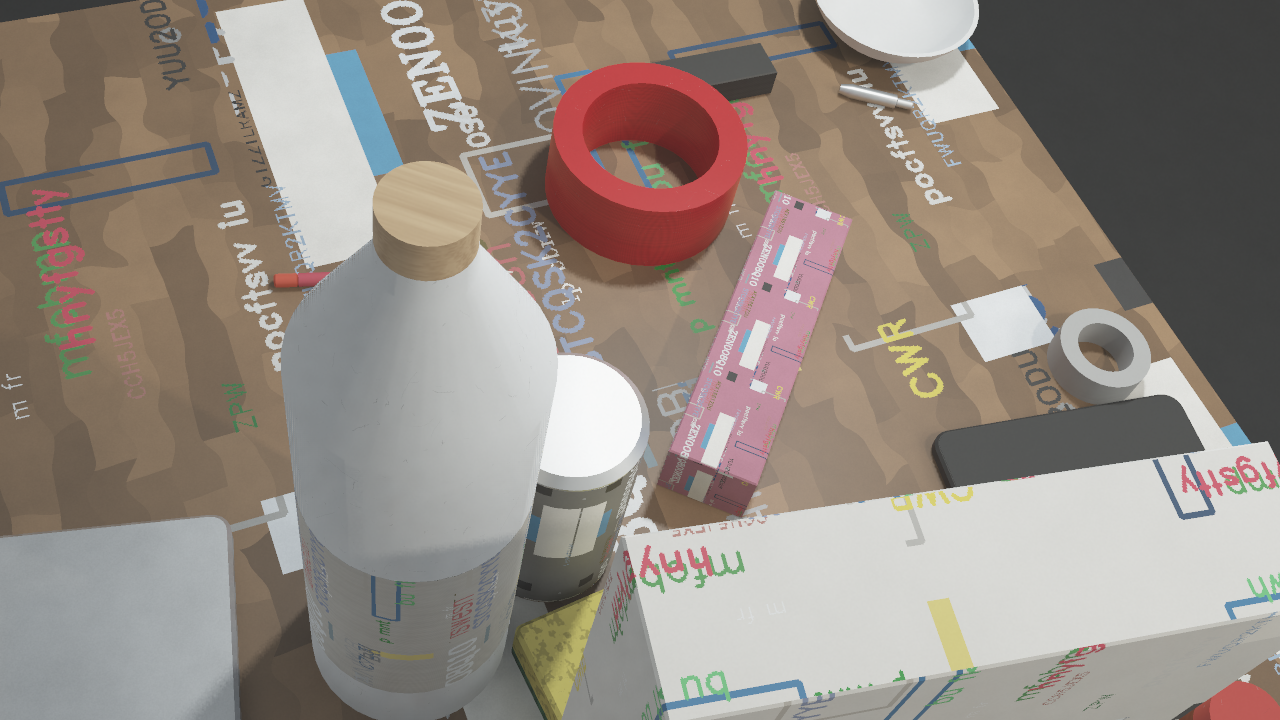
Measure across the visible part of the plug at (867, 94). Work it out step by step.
True size ≈ 4.7 cm
Endpoints: (839, 88), (912, 105)
Apparent size = √((912 − 839)² + (105 − 88)²) = 75 px
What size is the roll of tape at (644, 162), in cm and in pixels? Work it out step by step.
True size ≈ 11.7 cm
Endpoints: (622, 262), (666, 66)
Apparent size = √((666 − 622)² + (262 − 66)²) = 201 px
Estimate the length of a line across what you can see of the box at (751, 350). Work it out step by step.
True size ≈ 4.6 cm
Endpoints: (715, 336), (798, 369)
Apparent size = √((798 − 715)² + (369 − 336)²) = 89 px
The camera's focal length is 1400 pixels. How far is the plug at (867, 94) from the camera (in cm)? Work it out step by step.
Distance = focal length × true size / apparent size = 1400 × 4.7 / 75 = 87.7 cm
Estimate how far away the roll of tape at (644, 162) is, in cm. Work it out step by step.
Distance = focal length × true size / apparent size = 1400 × 11.7 / 201 = 81.5 cm
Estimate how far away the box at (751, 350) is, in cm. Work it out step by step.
Distance = focal length × true size / apparent size = 1400 × 4.6 / 89 = 72.4 cm
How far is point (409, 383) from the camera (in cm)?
40.8
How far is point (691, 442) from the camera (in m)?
0.676
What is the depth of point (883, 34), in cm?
90.0
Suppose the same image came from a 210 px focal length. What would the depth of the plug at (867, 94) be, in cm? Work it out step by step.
Distance = focal length × true size / apparent size = 210 × 4.7 / 75 = 13.2 cm
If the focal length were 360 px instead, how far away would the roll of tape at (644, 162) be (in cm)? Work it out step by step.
Distance = focal length × true size / apparent size = 360 × 11.7 / 201 = 21.0 cm
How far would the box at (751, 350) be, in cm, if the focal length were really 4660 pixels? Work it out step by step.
Distance = focal length × true size / apparent size = 4660 × 4.6 / 89 = 240.9 cm
